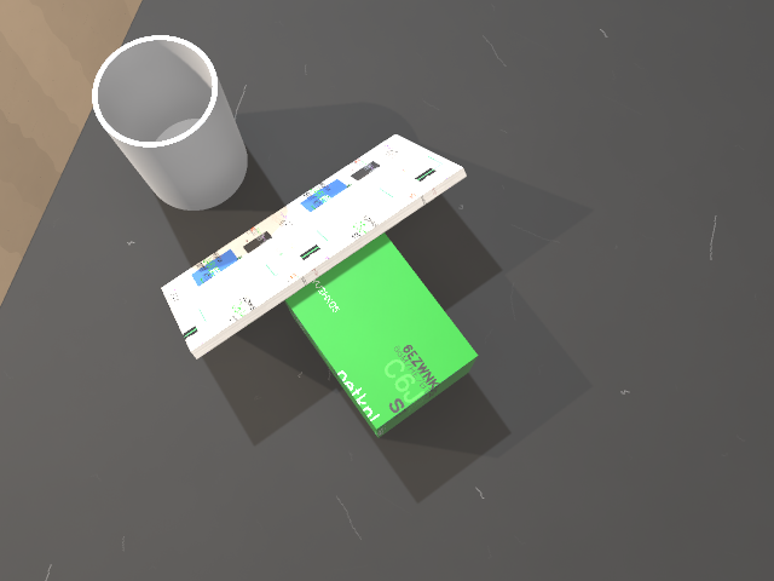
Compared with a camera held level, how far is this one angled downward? About 74 deg
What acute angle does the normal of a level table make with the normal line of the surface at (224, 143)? About 90 deg
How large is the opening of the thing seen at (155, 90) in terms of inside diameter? About 6.0 centimetres
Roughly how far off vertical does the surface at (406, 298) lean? About 90 deg
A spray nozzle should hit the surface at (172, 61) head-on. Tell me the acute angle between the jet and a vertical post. About 90 deg
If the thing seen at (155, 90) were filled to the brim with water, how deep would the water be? About 8.5 centimetres
